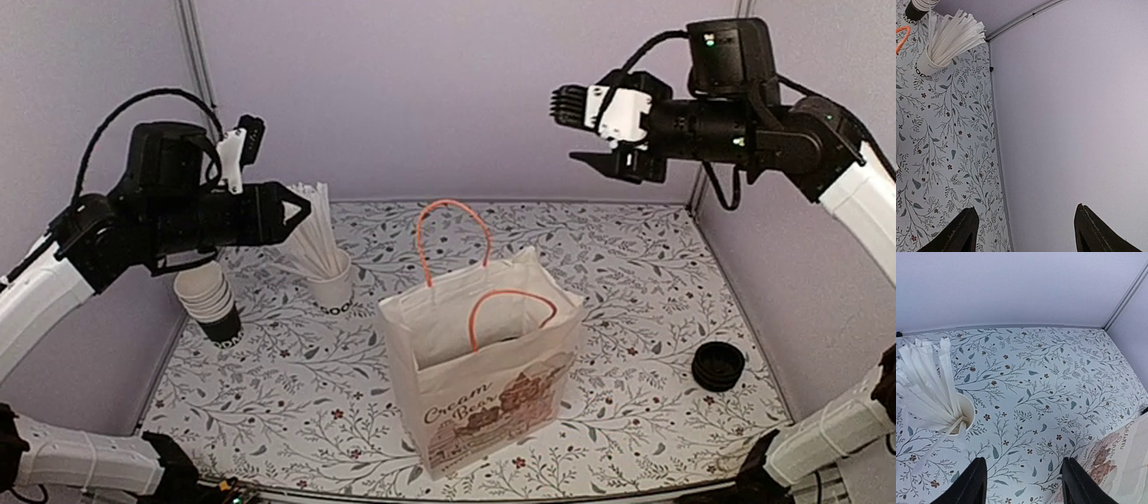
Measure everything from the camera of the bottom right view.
d(the bag at pixel (1141, 456), the straw holder at pixel (936, 394))	32 centimeters
the bag at pixel (1141, 456) z distance from camera	20 centimeters
the spot at pixel (1128, 487) / the spot at pixel (1000, 477) distance	27 centimeters
camera range to the straw holder at pixel (936, 394)	26 centimeters
